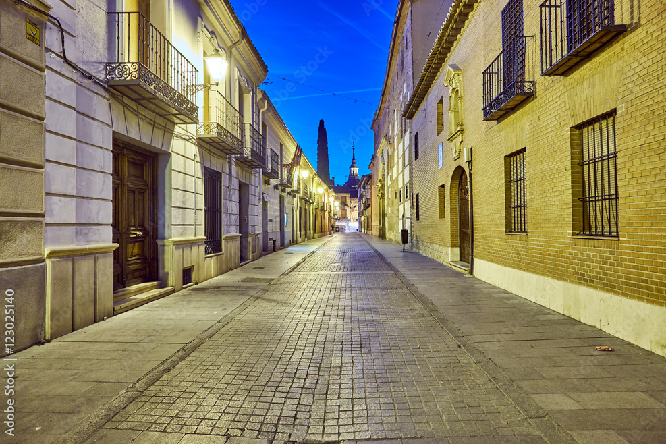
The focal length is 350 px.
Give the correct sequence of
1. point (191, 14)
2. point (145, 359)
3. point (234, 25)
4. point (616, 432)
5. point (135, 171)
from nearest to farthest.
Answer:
point (616, 432)
point (145, 359)
point (135, 171)
point (191, 14)
point (234, 25)

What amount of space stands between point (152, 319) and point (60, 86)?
11.4 ft

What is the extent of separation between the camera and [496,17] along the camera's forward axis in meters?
8.16

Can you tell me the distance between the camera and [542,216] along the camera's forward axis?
6.35m

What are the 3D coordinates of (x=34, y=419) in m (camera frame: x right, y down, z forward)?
(-2.21, 1.46, 2.63)

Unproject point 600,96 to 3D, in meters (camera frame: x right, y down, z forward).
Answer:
(3.61, -1.70, 4.80)

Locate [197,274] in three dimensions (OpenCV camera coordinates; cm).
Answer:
(-337, 132, 881)

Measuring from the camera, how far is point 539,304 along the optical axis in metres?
6.27

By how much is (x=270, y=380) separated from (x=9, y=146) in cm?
384

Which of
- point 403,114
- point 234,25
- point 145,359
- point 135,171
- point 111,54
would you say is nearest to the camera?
point 145,359

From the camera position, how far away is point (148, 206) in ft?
24.5

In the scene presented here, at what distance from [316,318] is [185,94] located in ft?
18.9

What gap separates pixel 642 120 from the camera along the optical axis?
414 centimetres

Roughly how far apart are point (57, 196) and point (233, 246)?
275 inches

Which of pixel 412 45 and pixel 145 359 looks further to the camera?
pixel 412 45

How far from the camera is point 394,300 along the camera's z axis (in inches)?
267

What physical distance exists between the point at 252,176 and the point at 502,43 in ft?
31.0

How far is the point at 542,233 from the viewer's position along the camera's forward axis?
20.7 ft

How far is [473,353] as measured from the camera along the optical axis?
3931 millimetres

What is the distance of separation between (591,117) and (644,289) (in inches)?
94.9

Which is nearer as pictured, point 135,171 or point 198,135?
point 135,171

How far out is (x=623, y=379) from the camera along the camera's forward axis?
3.24 m

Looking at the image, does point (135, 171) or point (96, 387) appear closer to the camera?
point (96, 387)
